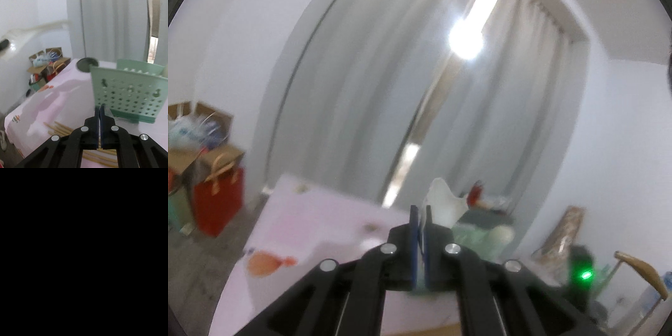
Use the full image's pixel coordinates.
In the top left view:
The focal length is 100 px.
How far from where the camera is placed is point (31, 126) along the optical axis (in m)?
0.251

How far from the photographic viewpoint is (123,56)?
109.9 centimetres

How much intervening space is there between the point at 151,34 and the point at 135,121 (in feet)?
3.503

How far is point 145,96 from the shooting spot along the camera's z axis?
165mm

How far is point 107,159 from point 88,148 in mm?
149

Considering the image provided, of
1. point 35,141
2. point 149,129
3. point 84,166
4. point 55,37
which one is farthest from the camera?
point 55,37

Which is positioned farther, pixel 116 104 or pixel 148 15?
pixel 148 15

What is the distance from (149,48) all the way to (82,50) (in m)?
0.878

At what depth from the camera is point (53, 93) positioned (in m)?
0.371

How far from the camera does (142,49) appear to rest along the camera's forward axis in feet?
2.866

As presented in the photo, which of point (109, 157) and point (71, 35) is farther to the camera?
point (71, 35)

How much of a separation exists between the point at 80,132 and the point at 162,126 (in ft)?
0.825

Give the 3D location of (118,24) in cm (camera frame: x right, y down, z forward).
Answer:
(37.7, -70.8, 90.9)

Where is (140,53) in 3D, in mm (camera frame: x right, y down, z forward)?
(642, -359, 916)

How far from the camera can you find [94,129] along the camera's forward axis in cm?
7.8

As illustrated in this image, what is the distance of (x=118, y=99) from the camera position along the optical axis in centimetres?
20.8

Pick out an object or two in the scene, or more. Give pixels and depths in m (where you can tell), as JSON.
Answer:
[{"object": "dark round utensil", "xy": [87, 63]}, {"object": "pink table", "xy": [68, 93], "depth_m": 0.358}, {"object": "green perforated basket", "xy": [130, 93], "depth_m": 0.181}, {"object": "metal spoon", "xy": [108, 112]}]

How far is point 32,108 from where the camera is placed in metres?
0.321
